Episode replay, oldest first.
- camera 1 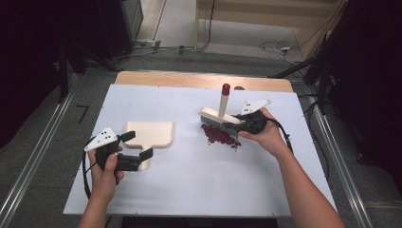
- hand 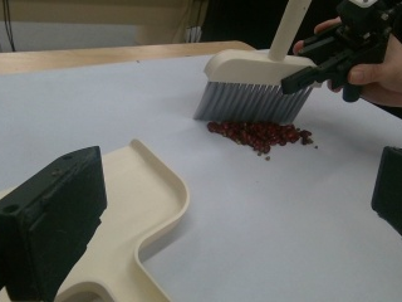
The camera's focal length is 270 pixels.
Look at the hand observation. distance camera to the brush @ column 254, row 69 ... 305 mm
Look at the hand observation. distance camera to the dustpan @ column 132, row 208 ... 225 mm
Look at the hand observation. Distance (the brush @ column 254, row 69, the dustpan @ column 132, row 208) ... 197 mm
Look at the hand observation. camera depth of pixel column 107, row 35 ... 1613 mm
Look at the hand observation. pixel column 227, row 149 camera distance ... 323 mm
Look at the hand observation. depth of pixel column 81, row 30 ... 1508 mm
